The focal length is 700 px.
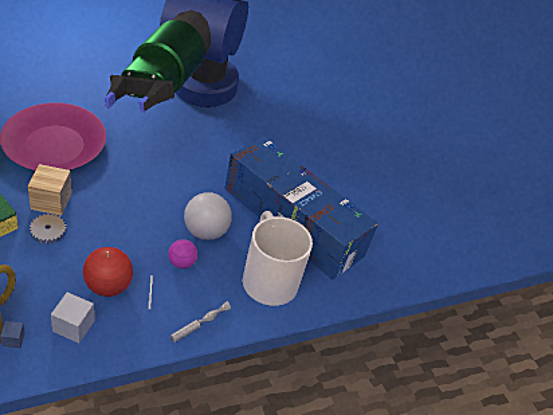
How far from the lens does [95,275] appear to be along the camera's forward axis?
2.798ft

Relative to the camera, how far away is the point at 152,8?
139.0 cm

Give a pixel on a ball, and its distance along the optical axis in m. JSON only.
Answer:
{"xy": [207, 216], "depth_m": 0.945}

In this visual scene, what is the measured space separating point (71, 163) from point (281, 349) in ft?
3.196

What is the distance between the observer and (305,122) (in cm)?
121.3

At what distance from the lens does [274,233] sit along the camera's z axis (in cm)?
93.8

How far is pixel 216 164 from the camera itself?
1105 mm

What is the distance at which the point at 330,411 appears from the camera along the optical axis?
1747 millimetres

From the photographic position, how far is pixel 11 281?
32.39 inches

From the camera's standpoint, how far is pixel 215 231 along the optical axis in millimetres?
955

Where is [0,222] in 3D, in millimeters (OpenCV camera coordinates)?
(-374, 19, 910)

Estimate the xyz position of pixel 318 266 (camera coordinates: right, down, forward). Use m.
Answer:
(0.057, 0.083, 0.989)

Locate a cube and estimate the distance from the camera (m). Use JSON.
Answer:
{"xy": [73, 317], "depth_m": 0.816}
